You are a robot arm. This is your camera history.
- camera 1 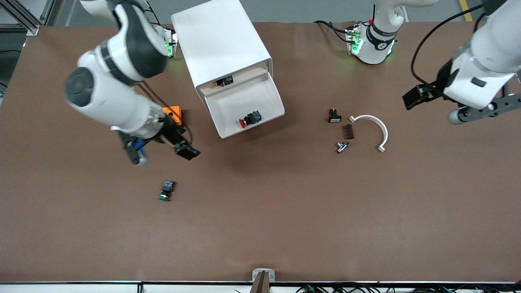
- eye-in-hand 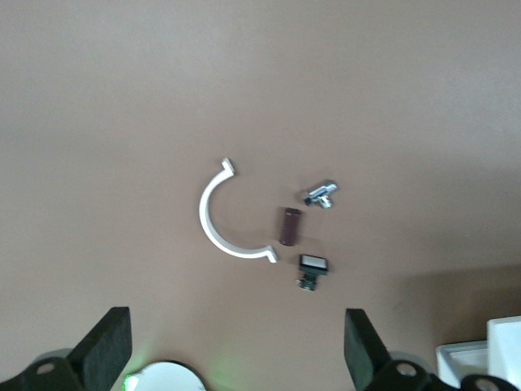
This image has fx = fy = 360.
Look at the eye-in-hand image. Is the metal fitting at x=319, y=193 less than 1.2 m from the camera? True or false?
true
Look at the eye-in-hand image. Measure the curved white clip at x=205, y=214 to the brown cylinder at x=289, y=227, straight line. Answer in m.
~0.147 m
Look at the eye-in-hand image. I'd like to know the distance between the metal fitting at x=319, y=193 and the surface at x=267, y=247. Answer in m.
~0.138 m
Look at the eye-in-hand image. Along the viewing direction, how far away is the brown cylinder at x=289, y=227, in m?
~0.617 m
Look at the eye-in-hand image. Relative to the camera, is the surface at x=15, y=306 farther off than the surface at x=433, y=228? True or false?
true
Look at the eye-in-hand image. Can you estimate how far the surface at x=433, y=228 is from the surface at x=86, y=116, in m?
~0.625 m
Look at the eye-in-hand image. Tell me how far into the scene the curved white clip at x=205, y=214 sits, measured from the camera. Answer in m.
~0.631 m
